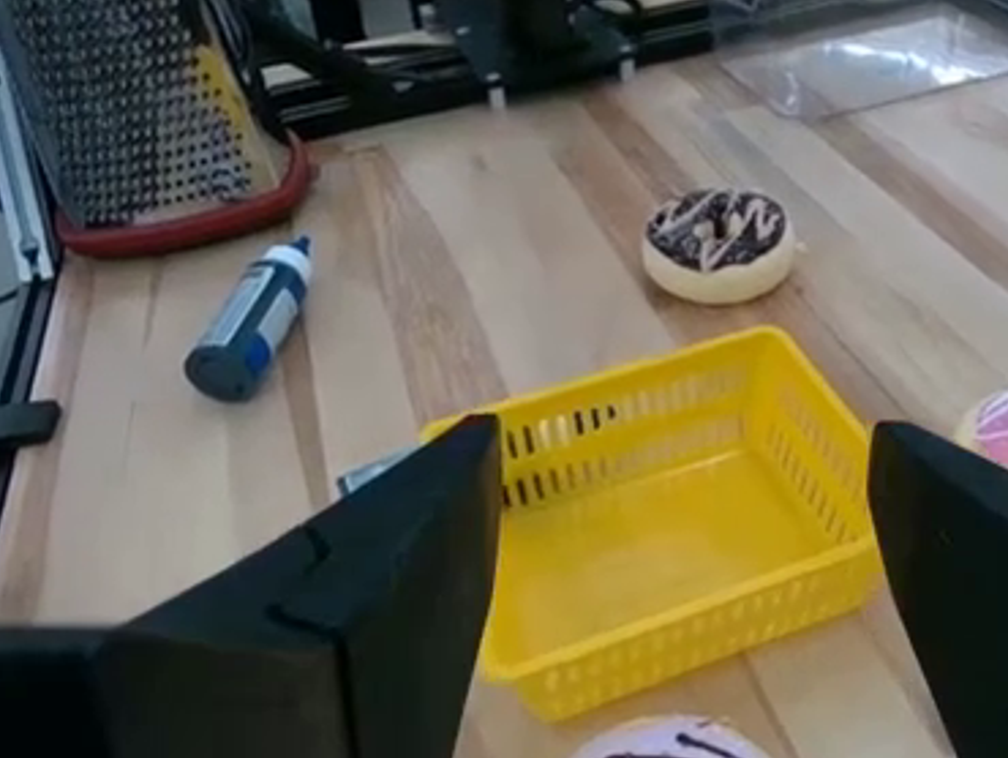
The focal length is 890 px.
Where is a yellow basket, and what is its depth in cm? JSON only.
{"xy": [687, 522], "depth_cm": 36.5}
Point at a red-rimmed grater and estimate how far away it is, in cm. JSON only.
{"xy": [172, 173], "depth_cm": 55.0}
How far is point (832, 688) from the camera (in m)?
0.30
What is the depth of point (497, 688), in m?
0.32
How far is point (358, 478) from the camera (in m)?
0.36
